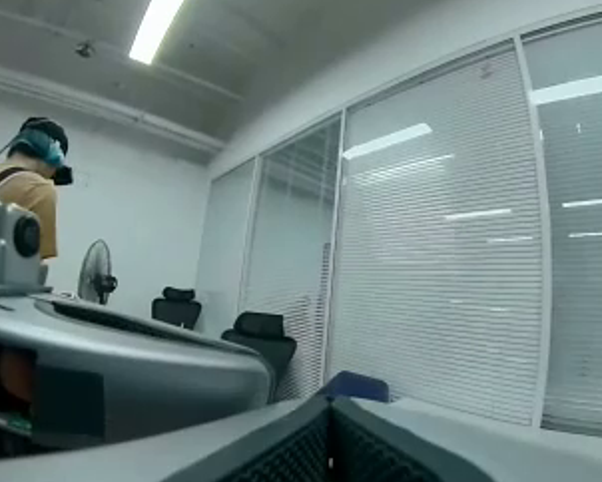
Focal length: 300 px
Not the pixel distance, the real one: how far is the point at x=547, y=297 from the point at x=110, y=138 in centimeters? Tell me briefly.
Close to 421 centimetres.
Please tell me the depth of the point at x=547, y=297 as seen from the camera. I need it in centimeters. Tell me briefly.
I'd estimate 82 centimetres.
Of the point at x=182, y=317 and the point at x=280, y=134, which lies nearer to the camera? Tell me briefly.
The point at x=280, y=134 is in front.
hey which is further back, the point at x=240, y=243 or the point at x=455, y=186
Tell me briefly.
the point at x=240, y=243
what is distance of the point at x=110, y=138 to the camera
I need it in centimeters. Tell me briefly.
Roughly 323 centimetres from the viewpoint.
What is the distance between the camera and the point at x=441, y=265 in centimeters? Tell me briefly.
About 119 centimetres.
